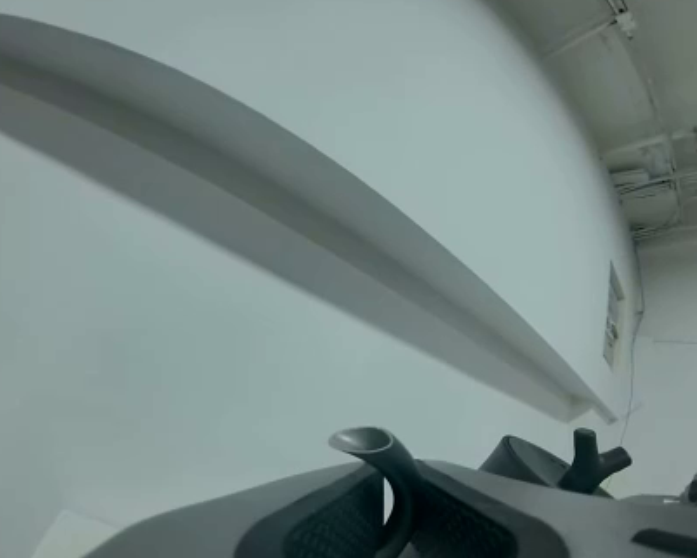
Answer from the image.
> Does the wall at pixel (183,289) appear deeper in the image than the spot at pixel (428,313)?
No
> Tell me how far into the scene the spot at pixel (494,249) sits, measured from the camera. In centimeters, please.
The camera is 52.8 centimeters from the spot at pixel (494,249).
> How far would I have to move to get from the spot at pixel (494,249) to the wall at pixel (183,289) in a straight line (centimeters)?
My estimate is 61.3 centimeters.
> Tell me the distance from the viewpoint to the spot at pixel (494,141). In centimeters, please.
That's 61.3 centimeters.
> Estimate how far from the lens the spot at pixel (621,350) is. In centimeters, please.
The depth is 108.4 centimeters.
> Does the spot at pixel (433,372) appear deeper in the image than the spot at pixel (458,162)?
Yes
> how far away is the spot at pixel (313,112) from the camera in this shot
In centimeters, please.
39.2 centimeters from the camera.
